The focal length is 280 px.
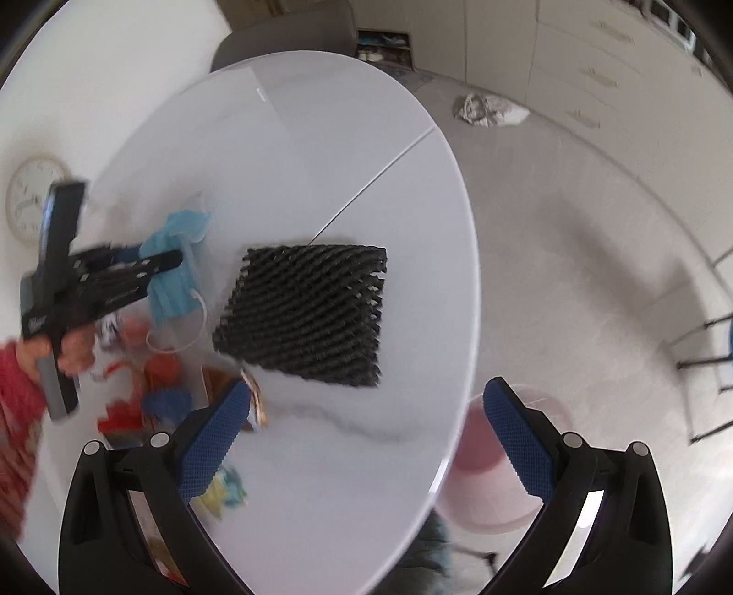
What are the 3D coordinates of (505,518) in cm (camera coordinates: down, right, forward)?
(36.0, 23.4, 32.2)

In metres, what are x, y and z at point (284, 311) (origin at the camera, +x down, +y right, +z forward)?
(0.008, -0.060, 0.206)

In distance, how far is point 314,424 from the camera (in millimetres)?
189

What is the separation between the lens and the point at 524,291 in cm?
91.3

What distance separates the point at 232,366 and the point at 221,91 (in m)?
0.591

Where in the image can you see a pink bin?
(484, 480)

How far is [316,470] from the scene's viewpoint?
0.582 feet

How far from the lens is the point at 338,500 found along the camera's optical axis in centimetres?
16.7

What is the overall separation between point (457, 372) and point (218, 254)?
24.5 cm

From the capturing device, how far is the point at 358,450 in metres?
0.178

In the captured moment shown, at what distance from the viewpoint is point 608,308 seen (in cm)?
81.3

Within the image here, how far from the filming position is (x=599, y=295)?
838 millimetres

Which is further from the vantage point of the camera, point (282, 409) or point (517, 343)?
point (517, 343)

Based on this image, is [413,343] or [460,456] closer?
[413,343]

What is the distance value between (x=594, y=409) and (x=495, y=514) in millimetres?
716

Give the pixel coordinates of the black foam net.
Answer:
(307, 307)

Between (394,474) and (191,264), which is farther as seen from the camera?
(191,264)

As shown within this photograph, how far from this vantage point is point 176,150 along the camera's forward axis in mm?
373

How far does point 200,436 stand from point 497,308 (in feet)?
3.248
